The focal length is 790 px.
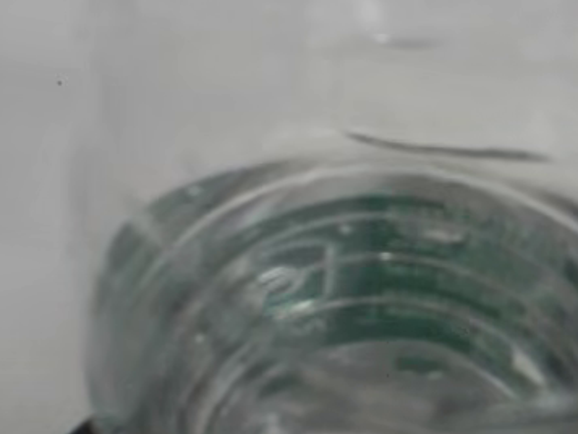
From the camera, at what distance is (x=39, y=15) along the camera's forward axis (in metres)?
0.396

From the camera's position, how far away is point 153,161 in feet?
0.924

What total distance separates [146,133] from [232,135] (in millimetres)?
31

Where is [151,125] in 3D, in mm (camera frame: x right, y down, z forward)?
(-51, -34, 303)

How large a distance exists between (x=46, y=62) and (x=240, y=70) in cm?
8.2

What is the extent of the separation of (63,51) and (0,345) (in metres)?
0.187

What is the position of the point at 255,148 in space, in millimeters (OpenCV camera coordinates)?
(-12, -25, 291)

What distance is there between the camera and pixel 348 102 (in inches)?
12.77

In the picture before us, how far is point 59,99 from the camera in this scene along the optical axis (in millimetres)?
321

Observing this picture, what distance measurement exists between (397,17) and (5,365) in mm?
267

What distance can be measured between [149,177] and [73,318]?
70mm

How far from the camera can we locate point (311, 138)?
0.982 ft

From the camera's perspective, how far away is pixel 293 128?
12.01 inches

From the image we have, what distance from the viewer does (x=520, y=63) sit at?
360 mm

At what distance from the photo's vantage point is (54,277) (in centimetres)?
23.0

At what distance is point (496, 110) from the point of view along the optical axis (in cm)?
32.3

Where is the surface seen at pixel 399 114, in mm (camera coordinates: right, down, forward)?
(44, -42, 318)
